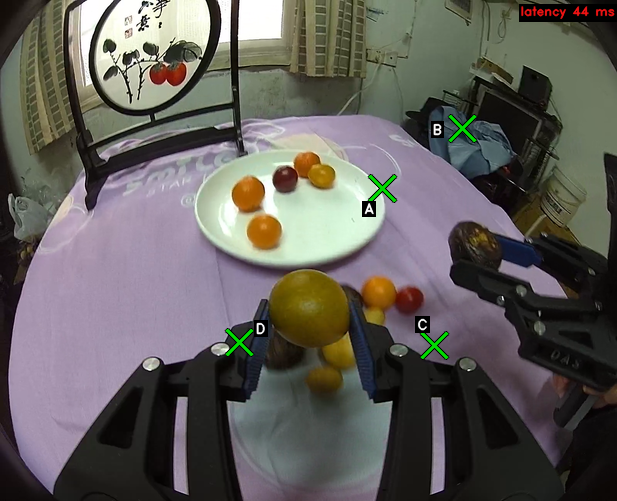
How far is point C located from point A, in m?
Estimated: 0.26 m.
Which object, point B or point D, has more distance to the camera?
Point B sits farther back.
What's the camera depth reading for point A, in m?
Approximately 0.37 m.
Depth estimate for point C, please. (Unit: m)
Close to 0.20 m.
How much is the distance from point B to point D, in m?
Roughly 1.30 m.
